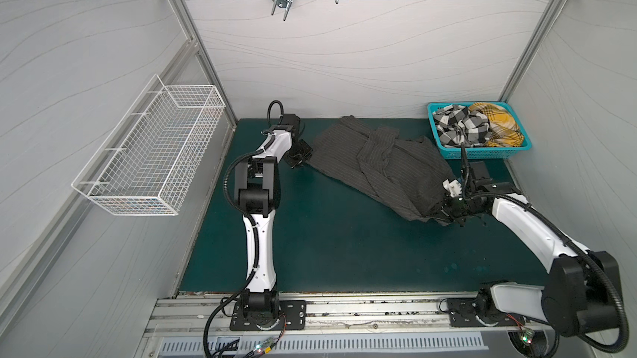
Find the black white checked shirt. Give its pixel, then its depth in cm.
(457, 125), 111.7 cm
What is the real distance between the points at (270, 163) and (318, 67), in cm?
57.3
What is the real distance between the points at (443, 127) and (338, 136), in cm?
44.9
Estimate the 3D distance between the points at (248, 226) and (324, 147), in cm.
55.6
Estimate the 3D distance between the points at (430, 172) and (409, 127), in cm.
27.8
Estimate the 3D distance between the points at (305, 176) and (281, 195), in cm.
41.2
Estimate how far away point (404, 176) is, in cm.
104.5
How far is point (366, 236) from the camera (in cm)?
89.5
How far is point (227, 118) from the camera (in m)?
1.232
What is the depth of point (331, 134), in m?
1.184
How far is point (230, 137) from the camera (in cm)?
124.7
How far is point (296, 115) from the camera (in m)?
0.946
